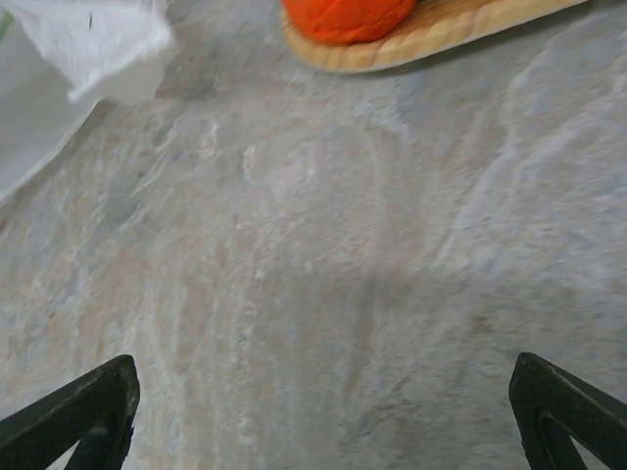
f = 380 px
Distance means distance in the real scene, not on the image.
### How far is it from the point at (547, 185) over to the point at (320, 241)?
Estimated: 87 millimetres.

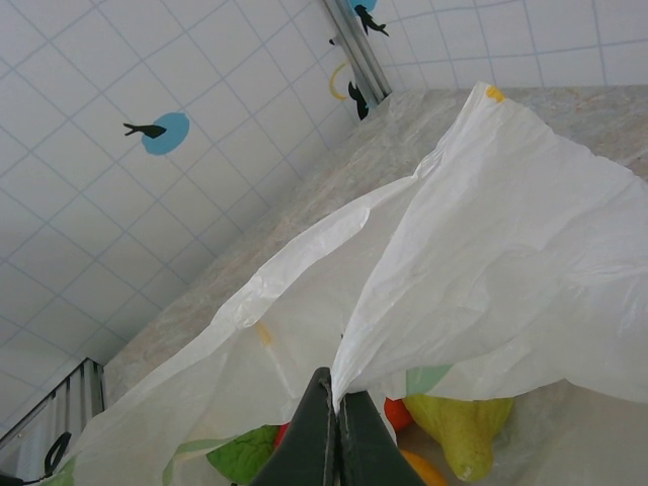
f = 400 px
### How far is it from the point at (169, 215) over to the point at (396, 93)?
Estimated: 466 millimetres.

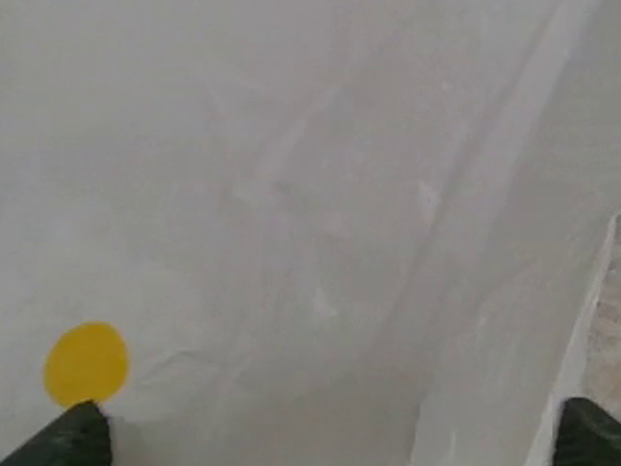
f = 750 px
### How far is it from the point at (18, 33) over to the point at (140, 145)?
Estimated: 51 millimetres.

